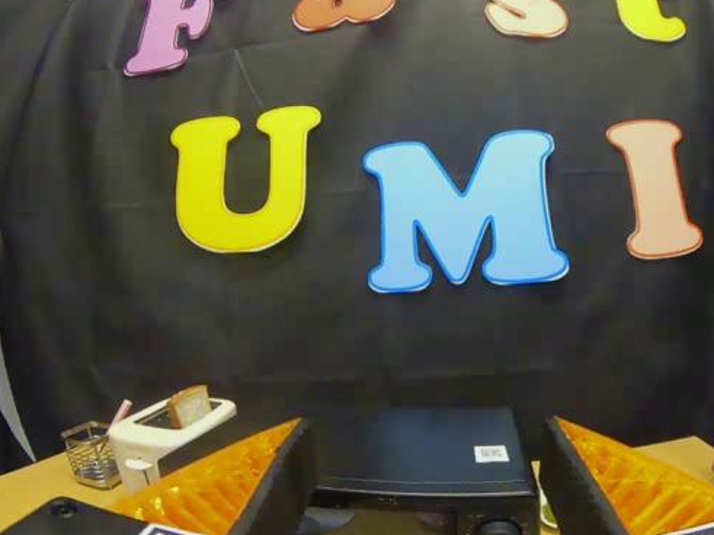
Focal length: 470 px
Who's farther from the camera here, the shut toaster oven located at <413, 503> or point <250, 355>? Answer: Point <250, 355>, by depth.
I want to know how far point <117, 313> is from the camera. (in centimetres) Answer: Roughly 89.0 centimetres from the viewpoint.
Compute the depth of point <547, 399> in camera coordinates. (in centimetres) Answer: Around 75.2 centimetres.
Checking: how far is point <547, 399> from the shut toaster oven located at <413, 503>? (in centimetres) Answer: That's roughly 52.4 centimetres.
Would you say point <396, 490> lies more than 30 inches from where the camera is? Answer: No.
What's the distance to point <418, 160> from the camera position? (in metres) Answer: Close to 0.807 metres.
